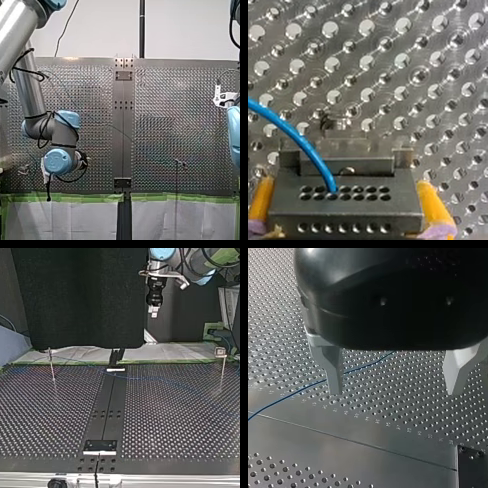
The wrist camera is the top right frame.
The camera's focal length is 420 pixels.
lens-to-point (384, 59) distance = 24 cm.
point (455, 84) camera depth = 25 cm.
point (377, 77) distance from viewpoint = 24 cm.
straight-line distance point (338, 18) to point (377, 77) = 4 cm.
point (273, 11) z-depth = 22 cm.
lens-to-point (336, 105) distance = 25 cm.
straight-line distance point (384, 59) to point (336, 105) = 4 cm.
